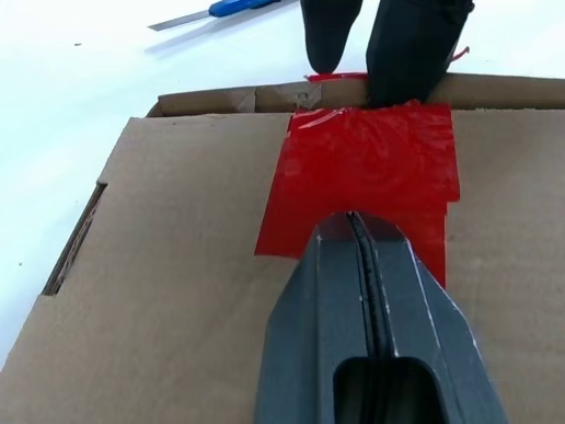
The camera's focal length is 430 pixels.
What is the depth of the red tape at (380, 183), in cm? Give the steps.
Actual size: about 5.0 cm
Endpoints: (276, 166), (459, 197)
Size in pixels = sqrt((459 - 276)^2 + (197 - 166)^2) = 186 px
Distance = focal length * actual size / size in pixels = 430 * 5.0 / 186 = 11.6 cm
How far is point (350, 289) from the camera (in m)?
0.064
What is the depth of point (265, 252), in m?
0.107
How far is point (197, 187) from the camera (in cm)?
12.4
